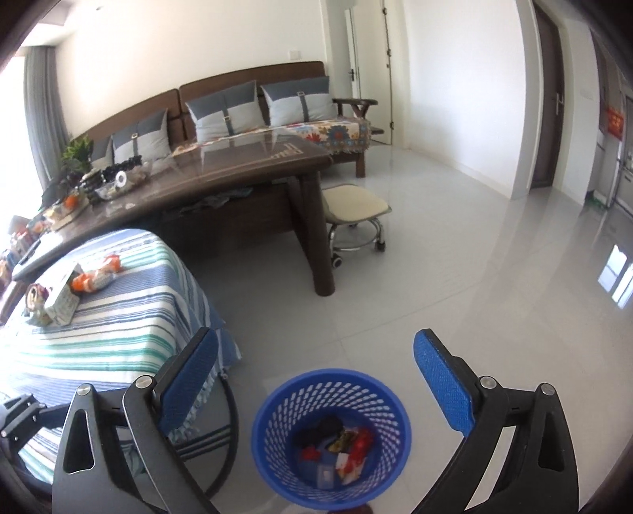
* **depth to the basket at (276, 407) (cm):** 37.0
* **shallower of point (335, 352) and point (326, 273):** point (335, 352)
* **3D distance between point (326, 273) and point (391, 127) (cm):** 246.9
